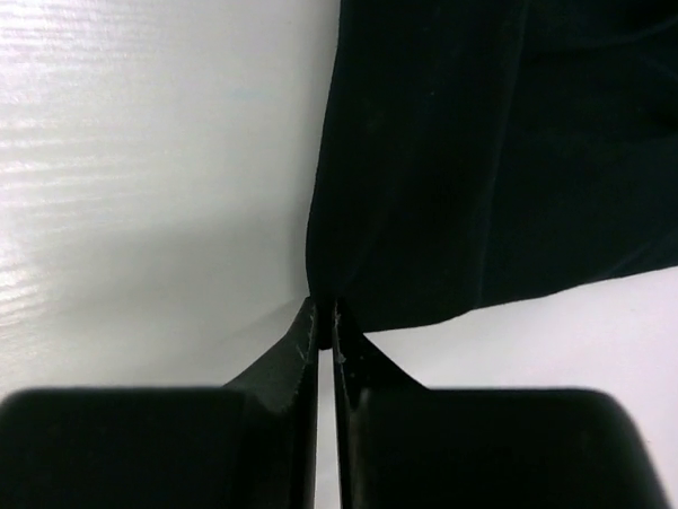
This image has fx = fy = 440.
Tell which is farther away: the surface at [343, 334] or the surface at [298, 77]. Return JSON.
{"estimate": "surface at [298, 77]"}
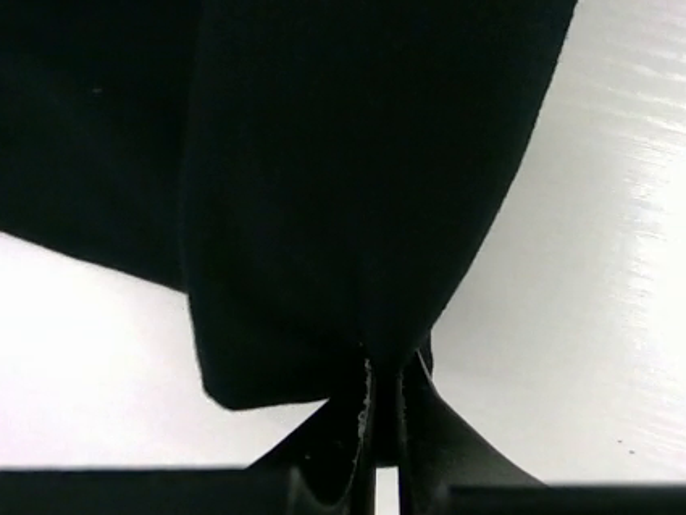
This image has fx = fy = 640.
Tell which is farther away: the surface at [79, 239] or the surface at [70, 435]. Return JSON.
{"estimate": "surface at [70, 435]"}
